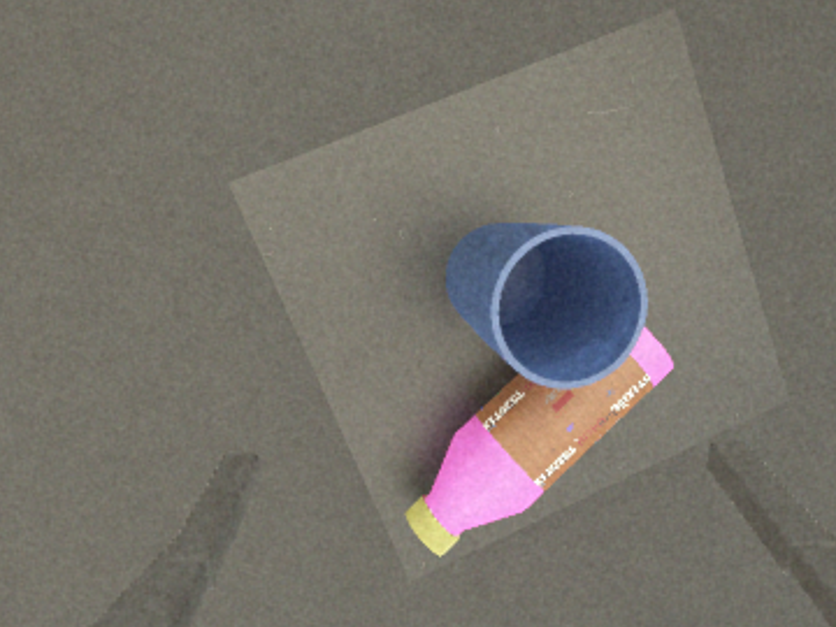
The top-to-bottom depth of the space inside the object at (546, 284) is 0.10 m.
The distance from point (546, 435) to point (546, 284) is 0.09 m.
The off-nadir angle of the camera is 13 deg.
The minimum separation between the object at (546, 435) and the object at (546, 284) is 0.01 m.
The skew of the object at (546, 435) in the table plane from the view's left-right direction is 42 deg.
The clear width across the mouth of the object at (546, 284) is 0.06 m.
